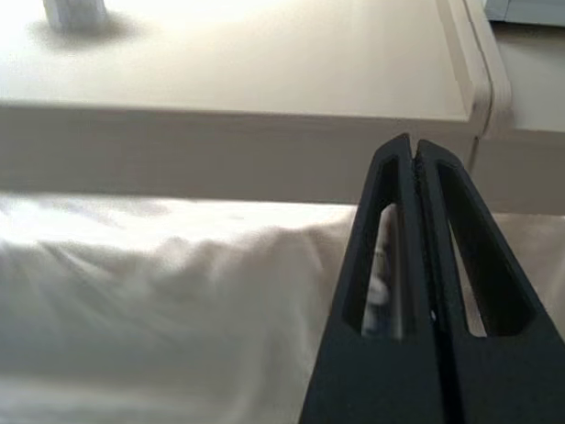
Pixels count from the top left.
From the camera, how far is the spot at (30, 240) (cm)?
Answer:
80.3 centimetres
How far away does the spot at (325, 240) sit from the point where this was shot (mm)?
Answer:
750 millimetres
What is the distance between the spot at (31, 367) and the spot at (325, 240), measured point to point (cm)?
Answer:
43.2 centimetres
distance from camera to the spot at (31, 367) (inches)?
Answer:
33.7 inches
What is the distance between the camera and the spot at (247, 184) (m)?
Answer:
0.508 metres
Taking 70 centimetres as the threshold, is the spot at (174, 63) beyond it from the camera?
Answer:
No
